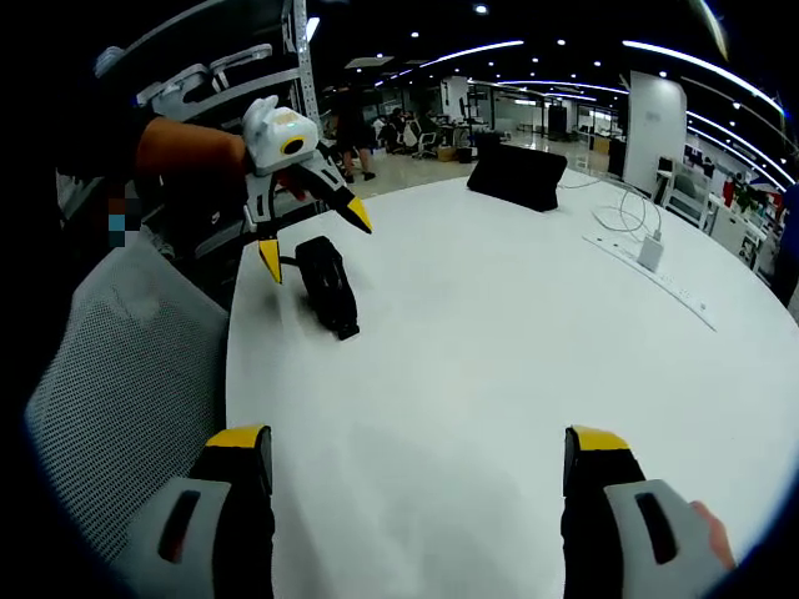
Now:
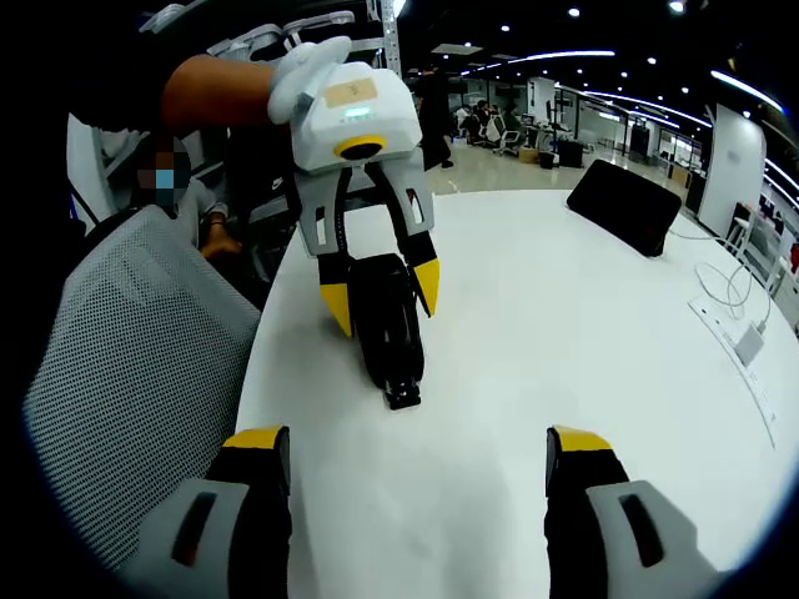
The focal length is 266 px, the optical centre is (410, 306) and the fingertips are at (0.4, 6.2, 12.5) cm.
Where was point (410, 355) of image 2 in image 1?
[343, 296]
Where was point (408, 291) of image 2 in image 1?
[336, 253]
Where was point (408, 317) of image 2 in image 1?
[338, 269]
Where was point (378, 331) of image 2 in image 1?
[319, 278]
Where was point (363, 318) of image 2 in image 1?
[309, 275]
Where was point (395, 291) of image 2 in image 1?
[326, 251]
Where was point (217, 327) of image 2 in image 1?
[195, 333]
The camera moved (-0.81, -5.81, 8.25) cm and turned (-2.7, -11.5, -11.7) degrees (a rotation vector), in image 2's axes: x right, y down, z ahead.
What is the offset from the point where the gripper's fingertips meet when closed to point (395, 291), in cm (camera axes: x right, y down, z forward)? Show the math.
Same point in image 1: (326, 251)
Lens distortion: too large to triangulate
Depth ≈ 17.7 cm
Right of the camera = (x − centre x) × depth / focal length = (395 − 410) × 17.7 / 266 = -1.0 cm
Down from the camera = (y − centre y) × depth / focal length = (291 − 306) × 17.7 / 266 = -1.0 cm
Offset = (right, down, depth) − fingertips = (-1.0, -1.0, 17.7) − (0.4, 6.2, 12.5) = (-1.4, -7.2, 5.2) cm
Between the fingers? no
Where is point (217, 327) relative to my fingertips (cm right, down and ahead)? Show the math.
Same point in image 1: (195, 333)
Lens distortion: too large to triangulate
Depth ≈ 23.8 cm
Right of the camera ≈ -21.4 cm
Down from the camera ≈ 2.3 cm
Offset = (right, down, depth) − fingertips = (-21.4, 2.3, 23.8) − (0.4, 6.2, 12.5) = (-21.8, -3.9, 11.3) cm
Between the fingers? no
